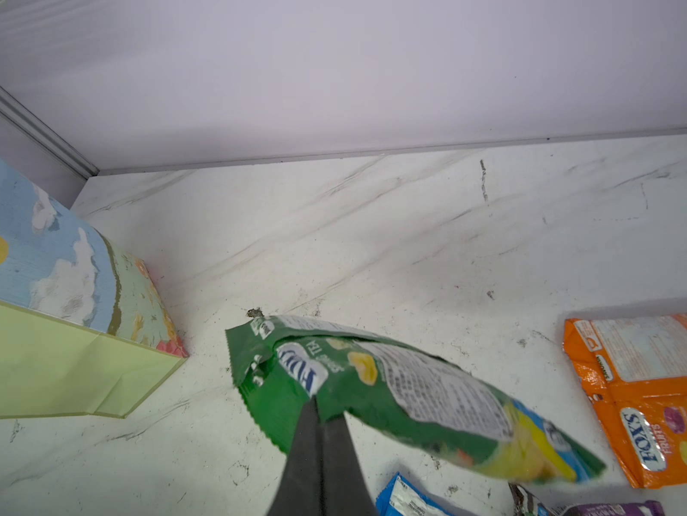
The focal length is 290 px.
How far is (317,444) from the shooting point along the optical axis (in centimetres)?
7.4

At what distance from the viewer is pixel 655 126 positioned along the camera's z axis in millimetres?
432

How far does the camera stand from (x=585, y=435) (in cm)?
29.4

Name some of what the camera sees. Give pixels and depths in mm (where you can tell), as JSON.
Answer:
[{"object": "green packet", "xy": [380, 388]}, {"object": "paper bag", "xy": [23, 357], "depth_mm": 244}, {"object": "orange packet", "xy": [661, 388], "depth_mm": 274}]

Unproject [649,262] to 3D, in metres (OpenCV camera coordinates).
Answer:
(0.335, 0.004, 0.349)

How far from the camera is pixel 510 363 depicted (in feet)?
1.08

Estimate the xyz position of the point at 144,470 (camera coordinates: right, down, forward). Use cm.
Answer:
(-24.5, 24.3, 34.1)

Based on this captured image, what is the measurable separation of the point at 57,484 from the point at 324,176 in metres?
0.55

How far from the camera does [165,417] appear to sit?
364mm

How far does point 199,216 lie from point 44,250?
274mm

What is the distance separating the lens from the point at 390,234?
421 millimetres

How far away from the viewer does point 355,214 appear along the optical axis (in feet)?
1.47

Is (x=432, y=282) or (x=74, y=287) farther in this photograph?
(x=432, y=282)

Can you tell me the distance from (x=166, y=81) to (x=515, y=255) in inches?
22.56

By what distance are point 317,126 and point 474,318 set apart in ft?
1.20

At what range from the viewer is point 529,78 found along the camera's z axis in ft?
1.29

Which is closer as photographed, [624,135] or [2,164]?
[2,164]
